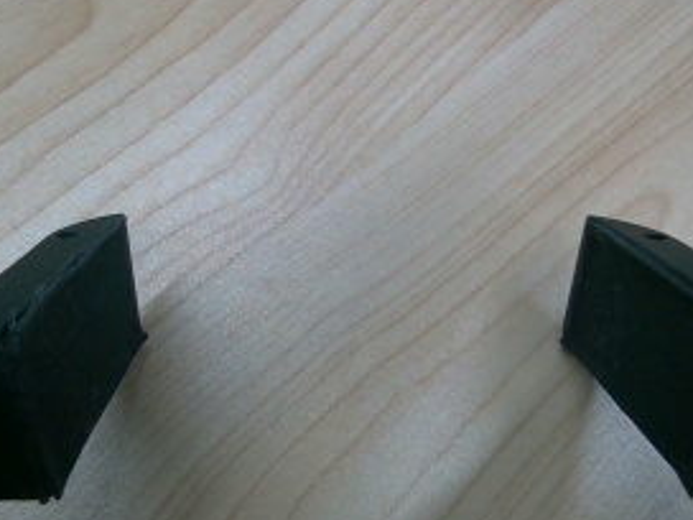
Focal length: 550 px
Prompt: Which of the two, the surface at column 115, row 319 or the surface at column 8, row 404, is further from the camera?
Response: the surface at column 115, row 319

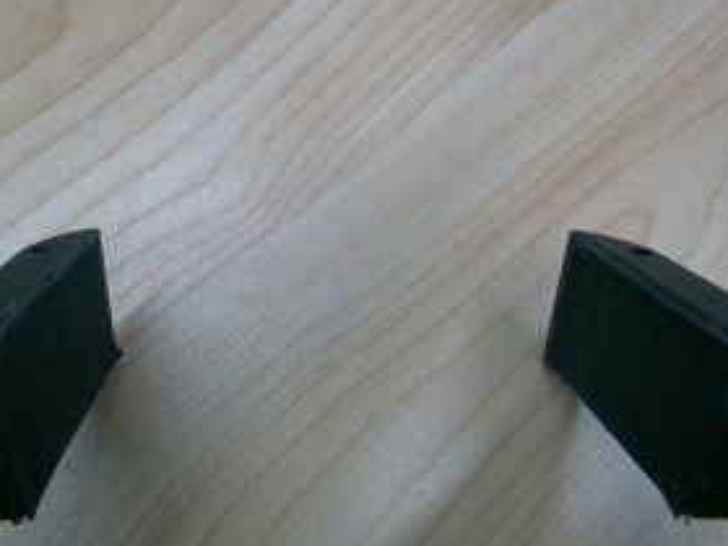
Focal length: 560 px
Prompt: Which of the two, the surface at column 430, row 427 or the surface at column 331, row 157, is further from the camera?
Response: the surface at column 331, row 157

